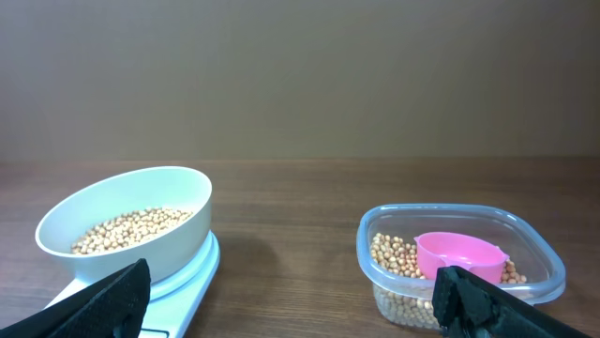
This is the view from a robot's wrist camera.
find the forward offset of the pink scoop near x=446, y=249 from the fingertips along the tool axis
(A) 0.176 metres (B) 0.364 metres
A
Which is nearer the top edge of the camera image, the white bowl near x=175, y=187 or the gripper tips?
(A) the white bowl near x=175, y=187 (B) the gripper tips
A
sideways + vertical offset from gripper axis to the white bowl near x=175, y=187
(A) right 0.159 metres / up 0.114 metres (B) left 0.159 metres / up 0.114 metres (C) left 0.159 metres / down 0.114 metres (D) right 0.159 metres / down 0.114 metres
C
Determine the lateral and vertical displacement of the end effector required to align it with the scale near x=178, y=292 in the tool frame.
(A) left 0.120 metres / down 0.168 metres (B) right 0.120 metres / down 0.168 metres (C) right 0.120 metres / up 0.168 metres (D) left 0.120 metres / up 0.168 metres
A
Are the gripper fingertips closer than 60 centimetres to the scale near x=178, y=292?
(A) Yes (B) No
A
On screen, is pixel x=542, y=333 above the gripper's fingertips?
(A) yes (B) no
B
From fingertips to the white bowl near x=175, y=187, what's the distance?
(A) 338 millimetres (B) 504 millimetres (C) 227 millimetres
A
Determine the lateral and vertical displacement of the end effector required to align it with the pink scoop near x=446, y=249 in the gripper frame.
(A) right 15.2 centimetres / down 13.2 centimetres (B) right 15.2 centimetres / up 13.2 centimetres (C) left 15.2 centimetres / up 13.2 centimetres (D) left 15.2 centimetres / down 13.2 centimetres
A
